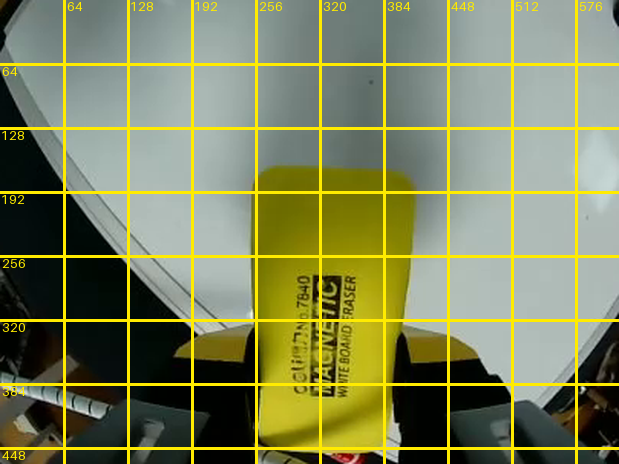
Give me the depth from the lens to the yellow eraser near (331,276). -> About 90 mm.
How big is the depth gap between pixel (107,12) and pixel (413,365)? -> About 74 mm.
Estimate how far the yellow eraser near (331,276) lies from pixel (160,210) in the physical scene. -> About 128 mm.
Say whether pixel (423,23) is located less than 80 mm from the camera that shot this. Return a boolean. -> False
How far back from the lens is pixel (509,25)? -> About 148 mm.
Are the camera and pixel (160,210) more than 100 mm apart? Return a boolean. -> True
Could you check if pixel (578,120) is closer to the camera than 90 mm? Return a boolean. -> False
